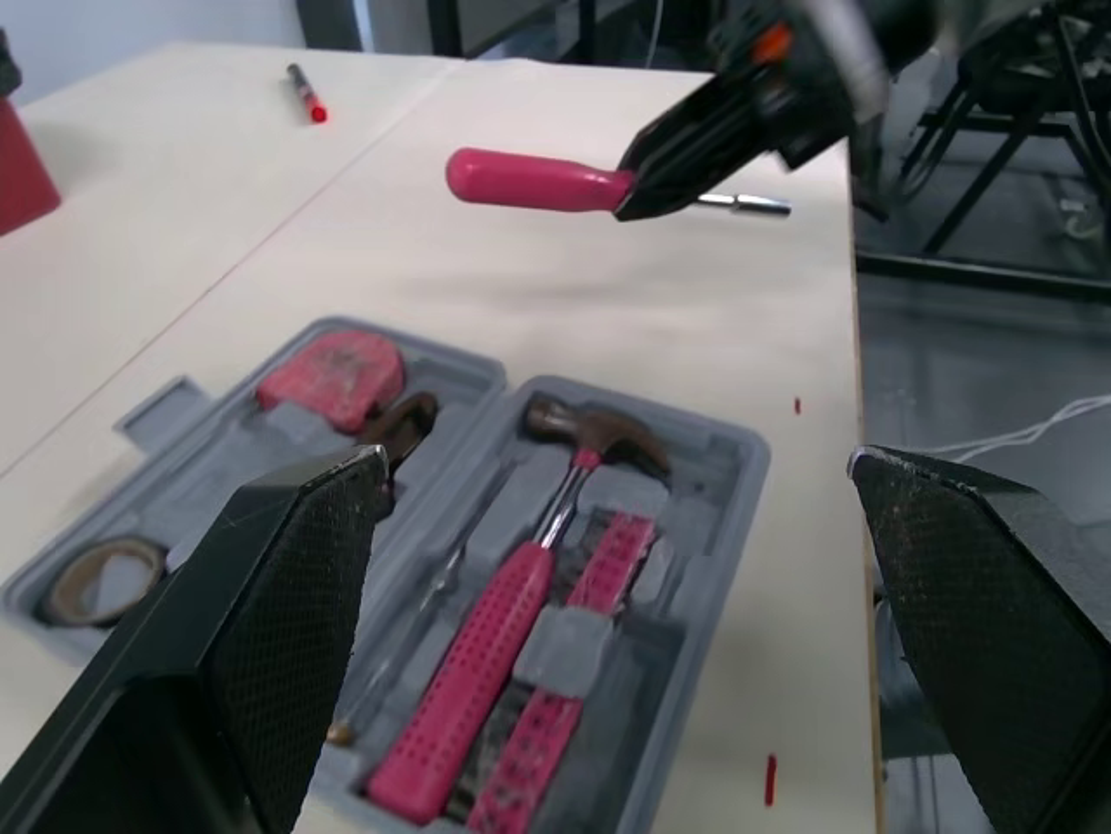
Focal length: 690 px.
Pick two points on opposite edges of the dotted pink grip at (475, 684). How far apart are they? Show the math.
Physical size ≈ 2.1 cm
Endpoints: (441, 664), (496, 697)
Size in the image = √((496 − 441)² + (697 − 664)²) = 64 px
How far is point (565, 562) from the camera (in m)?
0.27
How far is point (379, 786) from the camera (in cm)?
19.9
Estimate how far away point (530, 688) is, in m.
0.22
